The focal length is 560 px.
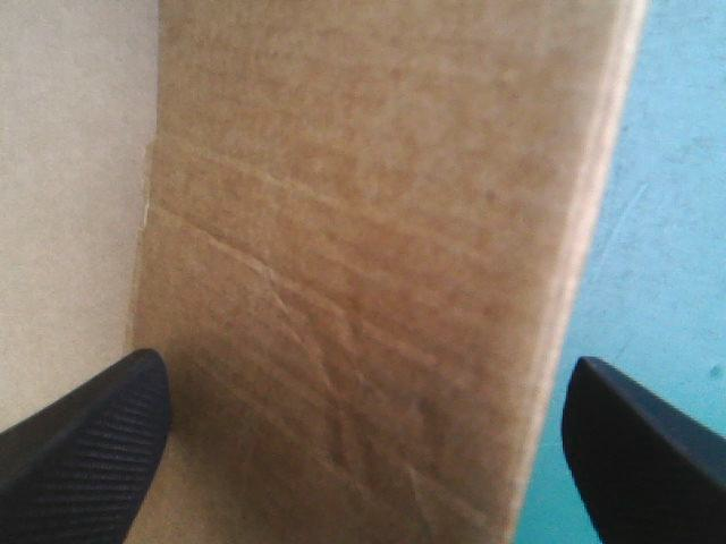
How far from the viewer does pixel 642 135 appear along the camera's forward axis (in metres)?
0.166

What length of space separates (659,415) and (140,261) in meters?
0.142

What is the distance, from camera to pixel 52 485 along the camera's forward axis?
80mm

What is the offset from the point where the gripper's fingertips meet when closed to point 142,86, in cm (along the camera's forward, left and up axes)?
(3.8, 6.3, 7.7)

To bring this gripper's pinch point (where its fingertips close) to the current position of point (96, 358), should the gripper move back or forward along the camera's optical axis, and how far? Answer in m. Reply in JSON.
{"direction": "forward", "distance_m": 0.058}

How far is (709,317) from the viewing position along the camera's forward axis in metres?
0.180

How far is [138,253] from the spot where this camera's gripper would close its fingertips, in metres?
0.090

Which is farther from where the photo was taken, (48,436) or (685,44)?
(685,44)

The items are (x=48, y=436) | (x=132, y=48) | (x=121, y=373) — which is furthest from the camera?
(x=132, y=48)

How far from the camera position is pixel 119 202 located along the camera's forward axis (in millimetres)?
168

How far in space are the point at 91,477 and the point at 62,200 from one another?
102mm

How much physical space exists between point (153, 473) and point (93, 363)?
8.0 centimetres

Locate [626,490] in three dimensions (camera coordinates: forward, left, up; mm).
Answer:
(97, -46, -42)

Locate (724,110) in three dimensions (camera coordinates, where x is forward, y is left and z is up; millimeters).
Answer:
(164, -105, 39)

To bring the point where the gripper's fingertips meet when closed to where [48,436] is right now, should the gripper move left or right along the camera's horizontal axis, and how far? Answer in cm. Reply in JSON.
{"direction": "left", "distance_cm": 4.8}

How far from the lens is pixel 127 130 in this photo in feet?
0.534

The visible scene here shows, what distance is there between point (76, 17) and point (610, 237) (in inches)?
6.58

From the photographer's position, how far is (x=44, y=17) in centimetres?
15.5

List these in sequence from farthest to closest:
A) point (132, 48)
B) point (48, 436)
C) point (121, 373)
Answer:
point (132, 48) → point (121, 373) → point (48, 436)

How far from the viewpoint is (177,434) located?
12.9 centimetres

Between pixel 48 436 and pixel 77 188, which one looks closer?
pixel 48 436

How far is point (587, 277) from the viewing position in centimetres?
17.6

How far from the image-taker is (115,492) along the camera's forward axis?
99 mm

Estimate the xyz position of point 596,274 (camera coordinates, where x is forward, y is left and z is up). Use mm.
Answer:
(176, -73, -9)

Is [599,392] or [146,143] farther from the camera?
[146,143]

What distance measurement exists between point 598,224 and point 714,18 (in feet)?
0.212

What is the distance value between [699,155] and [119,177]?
0.171 m
